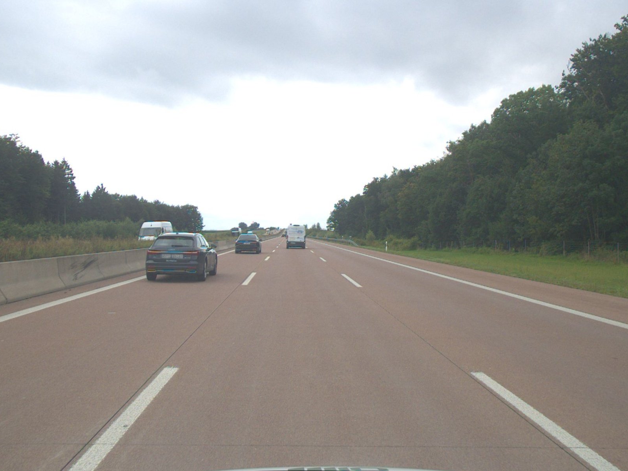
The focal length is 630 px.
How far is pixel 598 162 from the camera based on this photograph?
61984mm

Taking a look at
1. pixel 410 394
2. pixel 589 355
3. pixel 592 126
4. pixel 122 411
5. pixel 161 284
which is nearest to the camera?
pixel 122 411

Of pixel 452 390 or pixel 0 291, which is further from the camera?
pixel 0 291

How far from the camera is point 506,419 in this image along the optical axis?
5471 mm

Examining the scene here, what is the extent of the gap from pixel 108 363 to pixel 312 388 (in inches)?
105

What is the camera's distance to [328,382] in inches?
264

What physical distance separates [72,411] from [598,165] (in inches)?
2482

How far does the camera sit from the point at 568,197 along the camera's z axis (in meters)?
64.9

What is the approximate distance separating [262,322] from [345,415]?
18.7ft

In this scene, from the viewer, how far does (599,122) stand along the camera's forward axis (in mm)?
77090

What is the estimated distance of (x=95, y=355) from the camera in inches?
310

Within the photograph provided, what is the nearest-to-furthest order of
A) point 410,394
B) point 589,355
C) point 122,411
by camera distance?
point 122,411 → point 410,394 → point 589,355

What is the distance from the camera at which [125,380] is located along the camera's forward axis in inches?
261

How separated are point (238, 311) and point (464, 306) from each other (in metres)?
5.06

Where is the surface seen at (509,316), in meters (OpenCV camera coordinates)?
(3.81, 1.50, 12.39)

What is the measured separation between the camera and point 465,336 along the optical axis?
32.6ft

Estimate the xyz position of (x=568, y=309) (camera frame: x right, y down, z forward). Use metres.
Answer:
(5.52, 1.53, 13.88)

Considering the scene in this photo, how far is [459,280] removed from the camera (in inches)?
886

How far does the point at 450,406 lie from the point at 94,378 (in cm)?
367

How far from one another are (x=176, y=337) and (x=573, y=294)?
12.3m

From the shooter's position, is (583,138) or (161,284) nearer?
(161,284)

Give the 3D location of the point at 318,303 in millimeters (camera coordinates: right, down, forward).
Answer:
(99, 1466, 14446)
